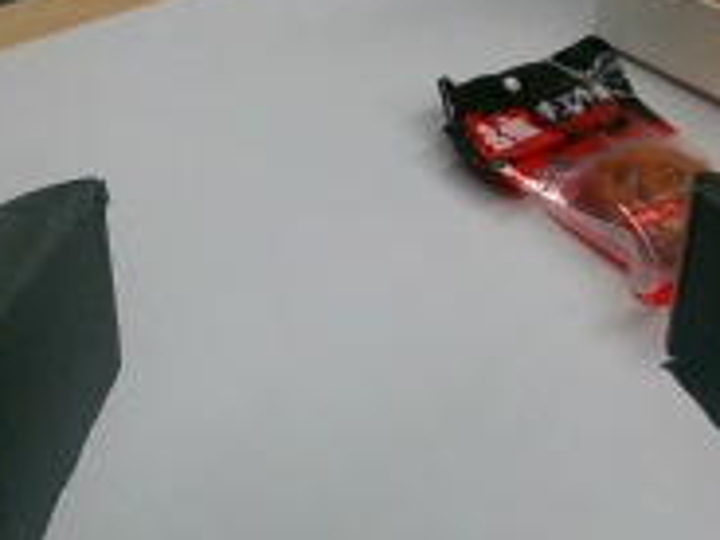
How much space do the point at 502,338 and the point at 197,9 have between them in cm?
26.0

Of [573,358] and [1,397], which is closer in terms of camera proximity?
[1,397]

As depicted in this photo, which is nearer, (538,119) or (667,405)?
(667,405)

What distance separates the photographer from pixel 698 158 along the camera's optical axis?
38.3 centimetres

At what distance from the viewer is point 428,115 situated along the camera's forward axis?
0.403m

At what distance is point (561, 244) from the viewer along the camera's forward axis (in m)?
0.346

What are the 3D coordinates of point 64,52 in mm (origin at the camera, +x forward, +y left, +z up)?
(408, 143, 105)

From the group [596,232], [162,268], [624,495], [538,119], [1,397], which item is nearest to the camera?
[1,397]

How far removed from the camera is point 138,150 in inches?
14.16

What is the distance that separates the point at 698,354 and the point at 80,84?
0.350 meters

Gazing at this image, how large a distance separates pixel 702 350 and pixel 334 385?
0.622 feet

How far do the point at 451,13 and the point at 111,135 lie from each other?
214 millimetres

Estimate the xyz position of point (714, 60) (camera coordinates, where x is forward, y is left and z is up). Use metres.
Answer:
(0.417, -0.173, 0.103)

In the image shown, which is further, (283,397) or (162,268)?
(162,268)

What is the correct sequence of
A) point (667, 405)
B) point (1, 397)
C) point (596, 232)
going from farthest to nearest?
point (596, 232) > point (667, 405) > point (1, 397)

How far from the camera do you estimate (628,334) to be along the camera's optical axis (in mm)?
313

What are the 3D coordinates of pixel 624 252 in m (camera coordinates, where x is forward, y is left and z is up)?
(0.329, -0.102, 0.007)

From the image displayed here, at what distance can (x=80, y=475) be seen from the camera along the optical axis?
0.247 m

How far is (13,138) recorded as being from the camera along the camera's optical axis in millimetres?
356

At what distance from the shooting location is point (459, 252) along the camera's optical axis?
335 millimetres

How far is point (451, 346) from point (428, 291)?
27 mm

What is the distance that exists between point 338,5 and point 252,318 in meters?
0.240

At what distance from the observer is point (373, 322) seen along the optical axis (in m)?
0.303
